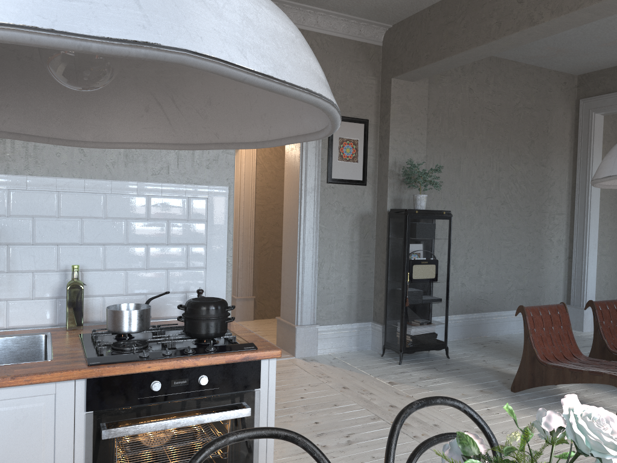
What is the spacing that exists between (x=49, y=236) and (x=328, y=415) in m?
2.21

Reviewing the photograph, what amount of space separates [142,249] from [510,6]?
126 inches

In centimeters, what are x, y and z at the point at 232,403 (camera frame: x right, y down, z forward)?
(-38, 65, 203)

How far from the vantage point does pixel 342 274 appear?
212 inches

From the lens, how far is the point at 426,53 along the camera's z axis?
15.9 feet

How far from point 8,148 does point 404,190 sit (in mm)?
3833

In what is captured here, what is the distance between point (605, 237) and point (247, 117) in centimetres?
785

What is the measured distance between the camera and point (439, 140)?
19.4ft

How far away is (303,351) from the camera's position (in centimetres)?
517

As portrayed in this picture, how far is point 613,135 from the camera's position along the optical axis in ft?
24.1

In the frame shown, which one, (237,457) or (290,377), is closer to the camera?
(237,457)

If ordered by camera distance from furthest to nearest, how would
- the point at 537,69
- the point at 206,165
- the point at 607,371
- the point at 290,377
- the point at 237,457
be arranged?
the point at 537,69
the point at 290,377
the point at 607,371
the point at 206,165
the point at 237,457

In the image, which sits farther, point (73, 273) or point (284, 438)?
point (73, 273)

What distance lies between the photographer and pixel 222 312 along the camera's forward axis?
2.10 meters

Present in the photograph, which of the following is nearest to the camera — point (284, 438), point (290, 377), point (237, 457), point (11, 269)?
point (284, 438)

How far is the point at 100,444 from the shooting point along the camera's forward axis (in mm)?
1817

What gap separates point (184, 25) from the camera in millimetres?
243

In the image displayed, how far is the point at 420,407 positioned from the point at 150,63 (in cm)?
114

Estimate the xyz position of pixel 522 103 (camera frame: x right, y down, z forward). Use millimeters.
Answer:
(2328, -1559, 6500)

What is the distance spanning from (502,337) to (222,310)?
4.95m

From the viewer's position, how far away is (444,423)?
3.62 metres

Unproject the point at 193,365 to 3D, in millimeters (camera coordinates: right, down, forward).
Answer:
(-502, 488, 1942)

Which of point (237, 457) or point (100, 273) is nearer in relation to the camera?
point (237, 457)
